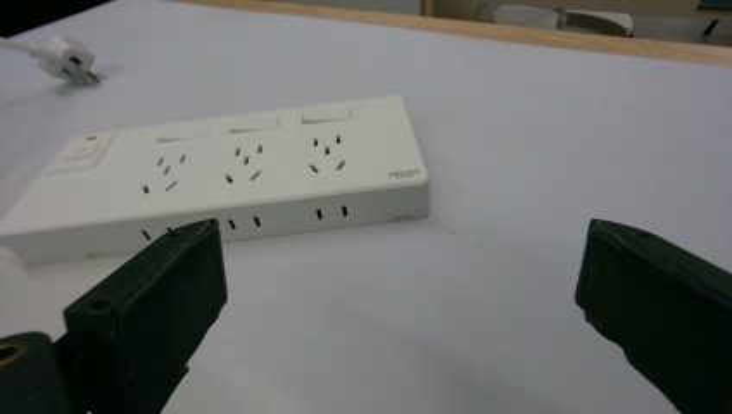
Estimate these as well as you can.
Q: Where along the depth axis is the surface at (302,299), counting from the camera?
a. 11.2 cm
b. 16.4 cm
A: b
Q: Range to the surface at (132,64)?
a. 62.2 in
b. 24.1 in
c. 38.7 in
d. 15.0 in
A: d
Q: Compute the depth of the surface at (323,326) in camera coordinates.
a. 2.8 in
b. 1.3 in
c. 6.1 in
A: c
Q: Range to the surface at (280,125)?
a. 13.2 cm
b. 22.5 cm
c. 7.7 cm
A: b
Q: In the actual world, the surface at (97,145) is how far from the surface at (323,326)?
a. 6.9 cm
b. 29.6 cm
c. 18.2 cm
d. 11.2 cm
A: c
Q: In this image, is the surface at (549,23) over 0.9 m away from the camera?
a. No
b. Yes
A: b
